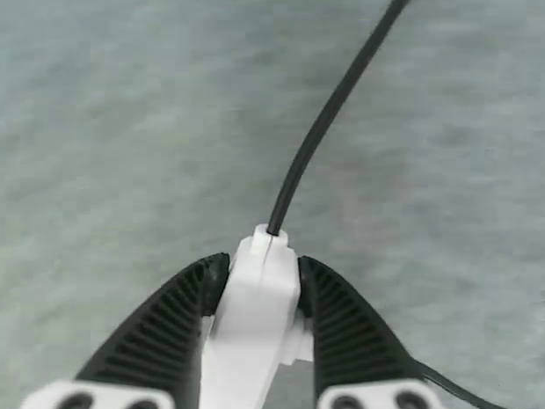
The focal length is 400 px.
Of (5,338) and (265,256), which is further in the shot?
(5,338)

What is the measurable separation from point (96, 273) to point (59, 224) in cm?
3.1

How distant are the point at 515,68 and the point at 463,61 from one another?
0.025 metres

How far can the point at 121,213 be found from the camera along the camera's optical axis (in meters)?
0.202

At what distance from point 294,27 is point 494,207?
13.0 centimetres

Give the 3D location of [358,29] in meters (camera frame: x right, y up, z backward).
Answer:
(0.040, 0.083, -0.186)

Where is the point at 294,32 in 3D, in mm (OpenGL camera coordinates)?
(11, 82, -188)

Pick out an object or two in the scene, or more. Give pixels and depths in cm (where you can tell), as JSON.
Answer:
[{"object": "grey carpeted table", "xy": [98, 125], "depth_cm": 19.8}, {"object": "thin black cord", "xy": [330, 111]}, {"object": "white plastic plug", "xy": [256, 317], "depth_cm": 11.4}]

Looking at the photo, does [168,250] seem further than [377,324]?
Yes

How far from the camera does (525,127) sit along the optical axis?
0.188 m

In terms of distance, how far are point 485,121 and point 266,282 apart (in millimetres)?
143

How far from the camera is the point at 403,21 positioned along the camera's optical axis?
18.5 centimetres

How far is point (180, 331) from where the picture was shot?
9.2cm

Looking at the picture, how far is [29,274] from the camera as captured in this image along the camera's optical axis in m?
0.208

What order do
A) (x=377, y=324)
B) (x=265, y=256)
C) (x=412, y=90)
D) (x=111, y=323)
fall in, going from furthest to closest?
1. (x=111, y=323)
2. (x=412, y=90)
3. (x=265, y=256)
4. (x=377, y=324)

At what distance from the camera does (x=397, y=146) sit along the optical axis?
7.56 inches

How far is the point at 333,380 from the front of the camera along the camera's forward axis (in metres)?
0.080

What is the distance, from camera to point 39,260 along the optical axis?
20.7cm
